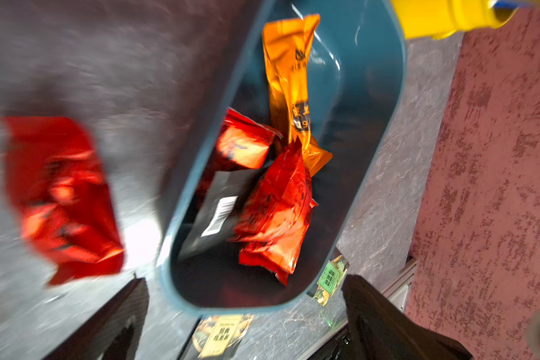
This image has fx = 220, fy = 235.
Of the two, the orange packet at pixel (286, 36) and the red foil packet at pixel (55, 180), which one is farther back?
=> the orange packet
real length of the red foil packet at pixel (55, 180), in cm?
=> approx. 8.5 cm
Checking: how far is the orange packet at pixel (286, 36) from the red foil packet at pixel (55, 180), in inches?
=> approx. 6.6 in
